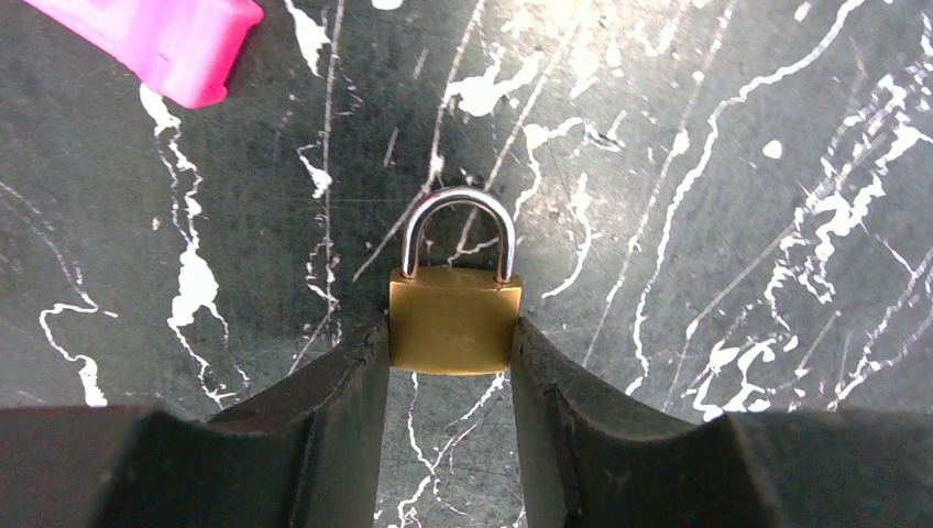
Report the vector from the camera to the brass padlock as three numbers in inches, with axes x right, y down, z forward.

(-0.1, 0.4, 5.2)

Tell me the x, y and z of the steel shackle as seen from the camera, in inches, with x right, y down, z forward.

(-0.1, -0.8, 4.9)

